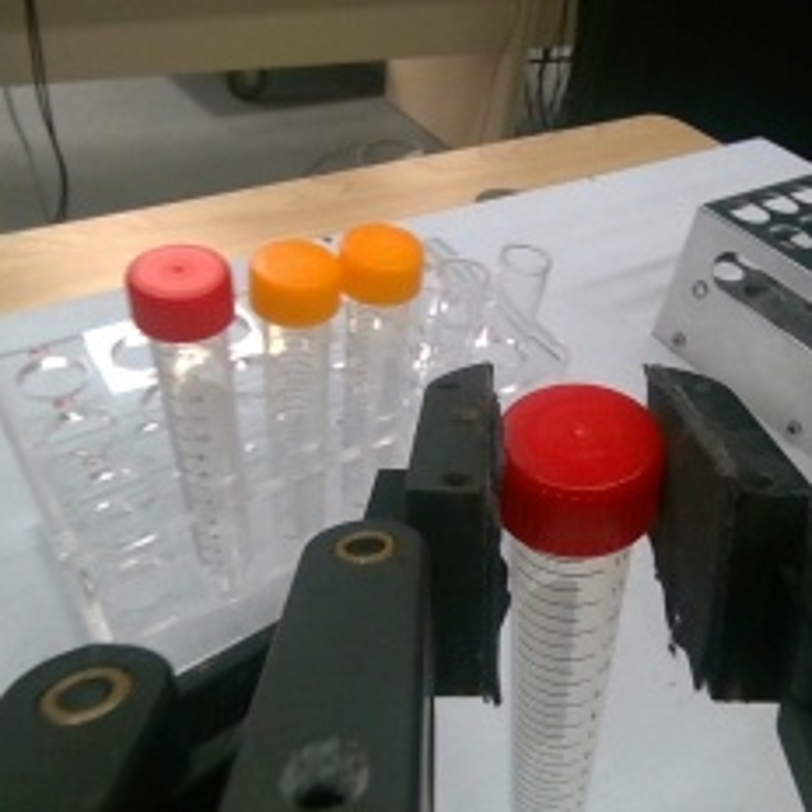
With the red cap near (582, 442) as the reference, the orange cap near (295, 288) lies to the left in the picture.
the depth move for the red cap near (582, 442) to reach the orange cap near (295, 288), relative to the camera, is farther
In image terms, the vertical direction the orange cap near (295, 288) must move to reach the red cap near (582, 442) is down.
